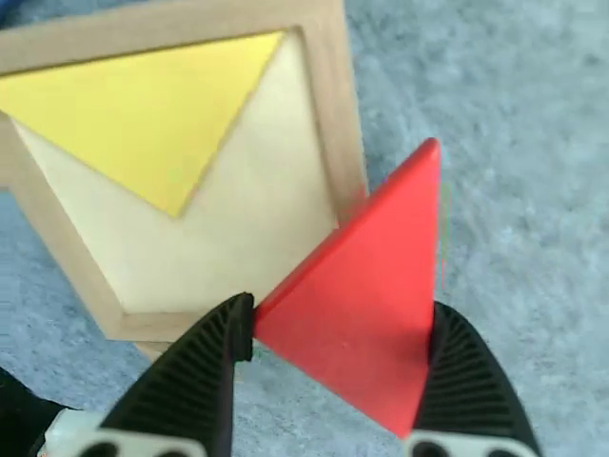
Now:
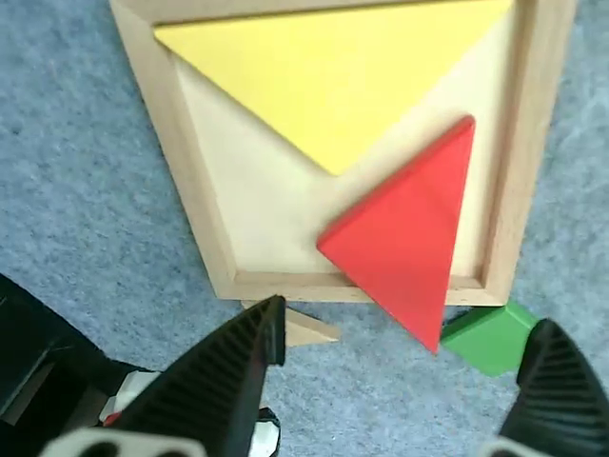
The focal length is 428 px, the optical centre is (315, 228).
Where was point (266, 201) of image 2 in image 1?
[131, 241]
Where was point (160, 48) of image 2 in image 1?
out of view
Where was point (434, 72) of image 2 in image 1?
[231, 113]
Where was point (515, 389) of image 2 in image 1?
hidden
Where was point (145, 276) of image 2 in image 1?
[48, 317]
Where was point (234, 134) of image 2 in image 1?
[82, 179]
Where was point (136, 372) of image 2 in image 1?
[66, 410]
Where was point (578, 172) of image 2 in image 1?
hidden
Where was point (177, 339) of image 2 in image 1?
[92, 378]
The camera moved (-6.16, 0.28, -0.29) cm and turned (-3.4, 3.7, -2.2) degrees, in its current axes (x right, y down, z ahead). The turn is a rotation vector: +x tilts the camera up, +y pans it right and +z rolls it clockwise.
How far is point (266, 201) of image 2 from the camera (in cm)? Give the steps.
Same point in image 1: (131, 241)
Lens distortion: small
With the camera's turn undone = (131, 241) rotated by (3.4, -3.7, 2.2) degrees = (97, 208)
Disparity in x = 97 − 266 = -169 px
Pixels from centre = 97 − 315 = -218 px
Depth = (focal length × move right − pixels from centre × move ahead) / disparity = (428 × (-6.16) − (-218) × (-0.29)) / (-169) = (-2636.48 − 63.22) / (-169) = -2699.7 / (-169) = 16.0 cm
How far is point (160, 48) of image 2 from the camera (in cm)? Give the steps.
Same point in image 1: out of view, so can't triangulate
Estimated depth ≈ 12.8 cm
